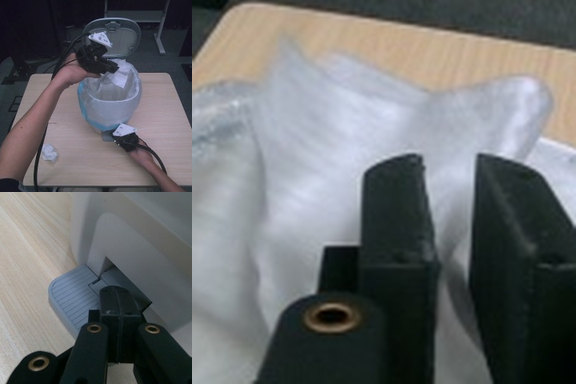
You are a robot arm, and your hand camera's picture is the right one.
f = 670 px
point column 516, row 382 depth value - 8.1 centimeters.
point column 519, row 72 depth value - 54.1 centimeters.
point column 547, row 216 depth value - 8.9 centimeters.
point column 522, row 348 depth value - 8.0 centimeters.
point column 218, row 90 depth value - 24.3 centimeters.
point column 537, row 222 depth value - 8.7 centimeters.
